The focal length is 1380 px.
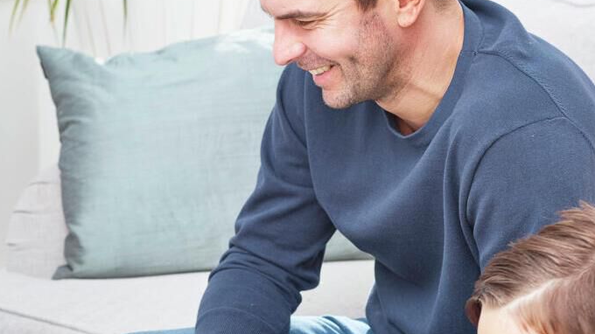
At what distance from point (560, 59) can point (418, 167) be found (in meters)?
0.21

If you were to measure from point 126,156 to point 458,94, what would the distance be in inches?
35.1

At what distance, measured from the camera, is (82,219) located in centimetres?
240

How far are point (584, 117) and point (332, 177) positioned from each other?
0.39m

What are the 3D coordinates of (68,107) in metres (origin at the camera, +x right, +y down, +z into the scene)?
(-0.41, -0.11, 2.46)

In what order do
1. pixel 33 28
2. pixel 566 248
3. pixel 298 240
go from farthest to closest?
pixel 33 28
pixel 298 240
pixel 566 248

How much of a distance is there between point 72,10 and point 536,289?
248 cm

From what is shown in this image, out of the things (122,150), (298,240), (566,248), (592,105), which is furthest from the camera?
(122,150)

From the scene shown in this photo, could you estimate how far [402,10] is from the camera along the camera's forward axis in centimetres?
166

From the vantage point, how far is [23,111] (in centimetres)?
382

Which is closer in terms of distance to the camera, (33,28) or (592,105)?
(592,105)

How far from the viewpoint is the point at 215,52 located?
8.32ft

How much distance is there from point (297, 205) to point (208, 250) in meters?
0.52

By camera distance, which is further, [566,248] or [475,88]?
[475,88]

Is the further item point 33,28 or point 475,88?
point 33,28

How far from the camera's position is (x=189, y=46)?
2556 mm

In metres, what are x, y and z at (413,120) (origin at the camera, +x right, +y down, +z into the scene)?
(0.15, -0.06, 1.76)

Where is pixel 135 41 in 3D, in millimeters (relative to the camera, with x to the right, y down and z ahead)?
(-386, -298, 3272)

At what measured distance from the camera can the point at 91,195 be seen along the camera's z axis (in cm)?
240

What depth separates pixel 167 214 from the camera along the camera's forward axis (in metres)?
2.42

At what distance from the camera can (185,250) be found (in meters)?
2.43

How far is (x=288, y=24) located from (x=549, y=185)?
372 millimetres

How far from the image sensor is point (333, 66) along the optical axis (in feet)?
5.51
